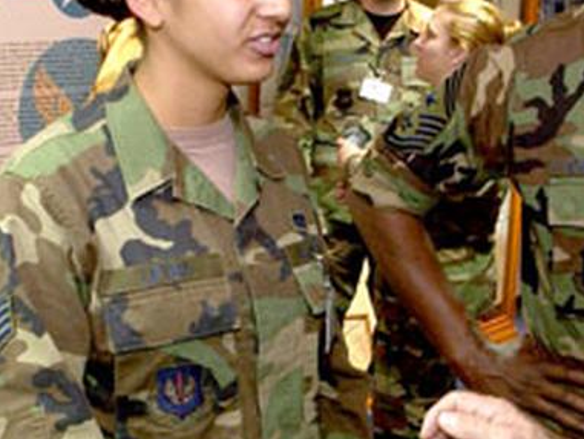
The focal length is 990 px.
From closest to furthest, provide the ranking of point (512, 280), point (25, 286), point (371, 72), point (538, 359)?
point (25, 286) → point (538, 359) → point (371, 72) → point (512, 280)

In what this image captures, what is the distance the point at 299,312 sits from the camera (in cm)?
150

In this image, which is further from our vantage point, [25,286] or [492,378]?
[492,378]

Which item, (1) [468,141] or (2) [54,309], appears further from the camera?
(1) [468,141]

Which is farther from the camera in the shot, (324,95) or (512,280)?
(512,280)

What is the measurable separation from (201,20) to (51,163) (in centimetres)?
30

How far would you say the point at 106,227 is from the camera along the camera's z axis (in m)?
1.37

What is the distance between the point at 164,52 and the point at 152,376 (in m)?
0.48

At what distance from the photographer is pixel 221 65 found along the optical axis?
149cm

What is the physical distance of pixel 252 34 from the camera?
4.91 feet

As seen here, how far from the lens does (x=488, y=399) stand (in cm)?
115

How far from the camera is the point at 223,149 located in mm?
1542

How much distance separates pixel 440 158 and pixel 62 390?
754 mm

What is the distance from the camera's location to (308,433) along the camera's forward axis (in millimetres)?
1544

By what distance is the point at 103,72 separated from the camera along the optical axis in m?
2.46

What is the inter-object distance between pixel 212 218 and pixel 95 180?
0.17 m

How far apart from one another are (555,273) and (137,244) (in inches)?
26.8

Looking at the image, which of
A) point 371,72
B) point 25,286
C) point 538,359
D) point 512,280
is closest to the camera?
point 25,286

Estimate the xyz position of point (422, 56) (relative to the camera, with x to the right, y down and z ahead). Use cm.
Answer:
(42, -53, 317)

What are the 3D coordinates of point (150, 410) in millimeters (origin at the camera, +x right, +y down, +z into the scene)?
(-191, 261, 1390)

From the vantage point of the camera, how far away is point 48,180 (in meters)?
1.35

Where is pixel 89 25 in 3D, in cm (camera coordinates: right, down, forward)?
(-73, -71, 371)

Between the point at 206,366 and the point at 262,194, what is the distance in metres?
0.28
